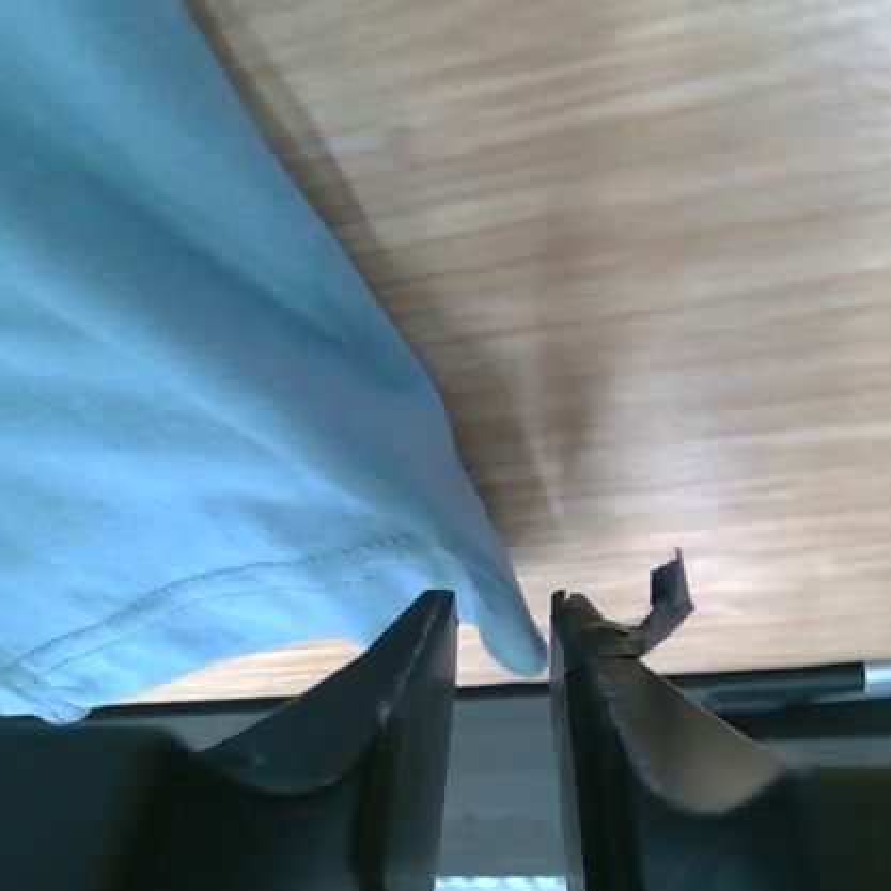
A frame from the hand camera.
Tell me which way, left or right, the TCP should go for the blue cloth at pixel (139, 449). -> Left
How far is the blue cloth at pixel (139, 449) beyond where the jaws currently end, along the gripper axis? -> ~22mm
